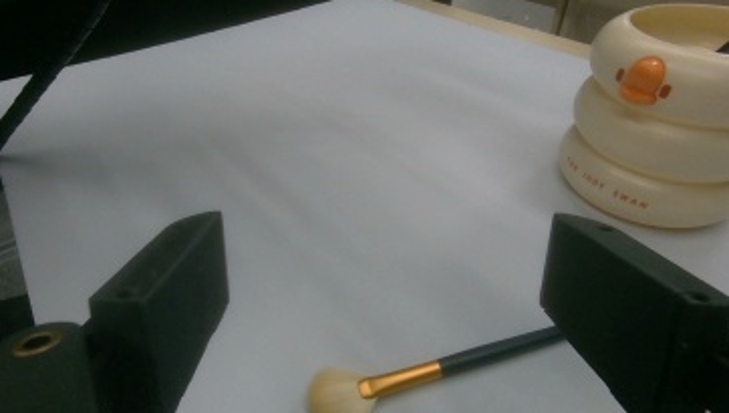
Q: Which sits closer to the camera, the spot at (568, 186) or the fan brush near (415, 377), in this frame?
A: the fan brush near (415, 377)
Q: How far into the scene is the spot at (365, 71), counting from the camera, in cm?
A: 43.1cm
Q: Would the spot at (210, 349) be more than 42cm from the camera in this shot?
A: no
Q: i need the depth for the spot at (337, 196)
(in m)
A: 0.283m
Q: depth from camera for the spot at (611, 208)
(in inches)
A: 10.2in
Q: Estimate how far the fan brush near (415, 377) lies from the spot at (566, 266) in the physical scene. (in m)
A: 0.107m
